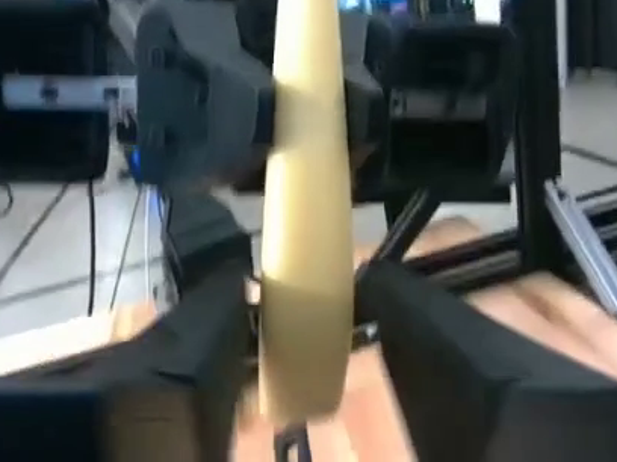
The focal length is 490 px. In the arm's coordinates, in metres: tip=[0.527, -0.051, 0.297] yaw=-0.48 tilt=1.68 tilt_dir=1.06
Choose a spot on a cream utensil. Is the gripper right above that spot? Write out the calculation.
Cream utensil: pixel (306, 115)
Spot straight below the gripper: (311, 279)
Error right in the picture ≈ 0.006 m
Error up in the picture ≈ -0.003 m
Picture right, in the arm's axes = (cos(yaw), sin(yaw)) = (cos(-0.48), sin(-0.48)) = (0.887, -0.462)
Picture up, in the arm's axes = (-sin(yaw), cos(yaw)) = (0.462, 0.887)
Move = error right * picture right + error up * picture up = 0.006 * (0.887, -0.462) + (-0.003) * (0.462, 0.887) = (0.004, -0.005) m
Target = tip + move = (0.527, -0.051) + (0.004, -0.005) = (0.531, -0.056) m
Length of the move = sqrt(0.004^2 + (-0.005)^2) = 0.006 m
Lined up (within 0.02 m)? 0.006 < 0.02, so yes
